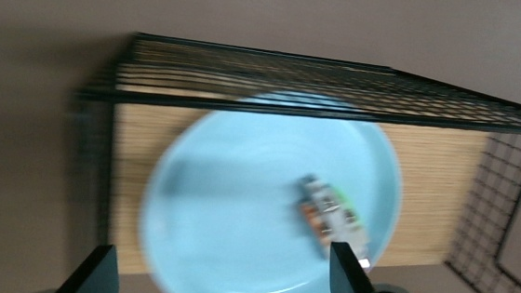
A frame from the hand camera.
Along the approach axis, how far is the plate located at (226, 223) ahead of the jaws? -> 0.102 m
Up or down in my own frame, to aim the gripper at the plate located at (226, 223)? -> down
